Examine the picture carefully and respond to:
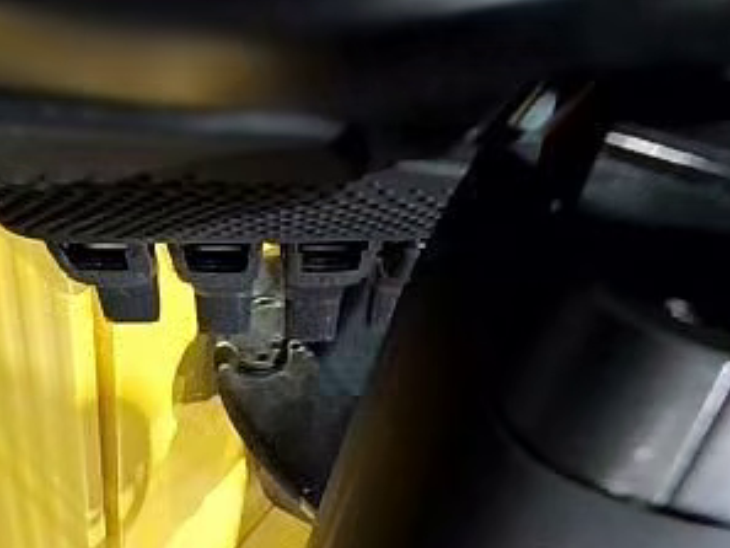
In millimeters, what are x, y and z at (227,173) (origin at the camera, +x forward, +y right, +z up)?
(68, -13, 9)

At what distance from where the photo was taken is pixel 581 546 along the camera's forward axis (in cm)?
5.6

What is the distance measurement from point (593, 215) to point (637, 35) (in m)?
0.012

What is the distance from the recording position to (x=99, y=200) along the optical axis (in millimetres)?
88

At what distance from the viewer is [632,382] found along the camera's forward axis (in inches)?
2.06

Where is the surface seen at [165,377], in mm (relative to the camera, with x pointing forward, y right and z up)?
(220, -62, -32)

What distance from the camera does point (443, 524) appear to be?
60 mm

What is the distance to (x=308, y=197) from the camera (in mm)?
85

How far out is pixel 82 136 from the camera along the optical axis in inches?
2.38

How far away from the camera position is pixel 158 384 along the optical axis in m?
0.218

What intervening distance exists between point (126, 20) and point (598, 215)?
0.035 metres

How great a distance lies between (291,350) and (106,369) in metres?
0.052

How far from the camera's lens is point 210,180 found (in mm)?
76

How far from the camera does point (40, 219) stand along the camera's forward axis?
0.302ft

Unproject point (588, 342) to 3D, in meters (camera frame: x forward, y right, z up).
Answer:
(0.053, 0.015, -0.005)
